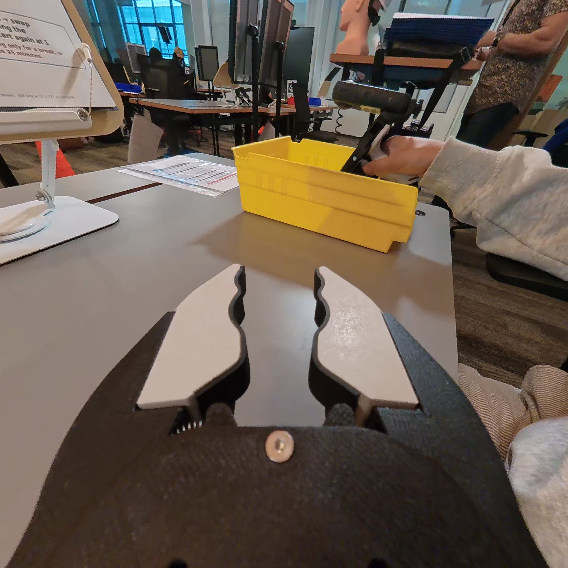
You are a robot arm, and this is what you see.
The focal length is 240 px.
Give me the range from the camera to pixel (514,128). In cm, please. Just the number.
182.1
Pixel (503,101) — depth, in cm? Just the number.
162.7
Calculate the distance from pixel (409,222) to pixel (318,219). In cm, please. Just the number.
13.1
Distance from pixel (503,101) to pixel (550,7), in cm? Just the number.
47.7
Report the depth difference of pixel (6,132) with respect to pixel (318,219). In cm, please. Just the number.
-14.4
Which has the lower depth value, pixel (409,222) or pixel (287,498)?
pixel (287,498)
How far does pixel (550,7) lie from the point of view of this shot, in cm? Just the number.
143.4
